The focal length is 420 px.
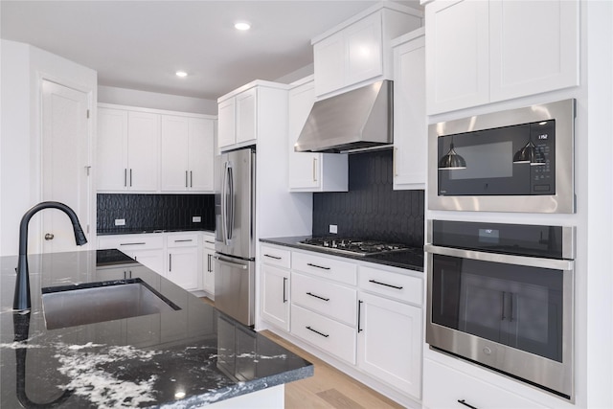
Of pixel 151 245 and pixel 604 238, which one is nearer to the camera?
pixel 604 238

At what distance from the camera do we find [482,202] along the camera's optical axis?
197cm

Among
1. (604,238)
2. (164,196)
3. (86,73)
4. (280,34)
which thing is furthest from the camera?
(164,196)

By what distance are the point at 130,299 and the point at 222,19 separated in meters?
2.34

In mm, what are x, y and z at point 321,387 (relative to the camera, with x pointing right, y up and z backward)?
(103, -1265, -2875)

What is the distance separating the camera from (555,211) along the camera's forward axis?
169cm

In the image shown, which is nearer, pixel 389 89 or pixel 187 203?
pixel 389 89

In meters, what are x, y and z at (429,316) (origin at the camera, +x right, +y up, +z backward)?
(0.67, -0.61, -2.25)

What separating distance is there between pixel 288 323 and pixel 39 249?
2.52m

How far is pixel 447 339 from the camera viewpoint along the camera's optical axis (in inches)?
84.3

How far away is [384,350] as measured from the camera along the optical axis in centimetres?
266

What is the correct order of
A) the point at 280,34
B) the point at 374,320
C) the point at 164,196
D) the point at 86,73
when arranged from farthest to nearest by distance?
the point at 164,196 → the point at 86,73 → the point at 280,34 → the point at 374,320

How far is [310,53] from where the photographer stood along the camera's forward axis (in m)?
4.04

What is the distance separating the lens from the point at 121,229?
17.8ft

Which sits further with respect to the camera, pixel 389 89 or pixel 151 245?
pixel 151 245

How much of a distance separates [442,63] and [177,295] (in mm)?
1711

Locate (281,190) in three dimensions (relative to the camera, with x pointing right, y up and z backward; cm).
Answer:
(-25, 14, -418)

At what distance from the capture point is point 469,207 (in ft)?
6.63

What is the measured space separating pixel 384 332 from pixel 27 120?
11.9 ft

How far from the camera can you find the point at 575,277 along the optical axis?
64.5 inches

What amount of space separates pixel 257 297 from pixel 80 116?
2.67 metres

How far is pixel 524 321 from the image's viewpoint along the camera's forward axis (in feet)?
5.95

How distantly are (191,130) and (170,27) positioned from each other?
7.41 feet
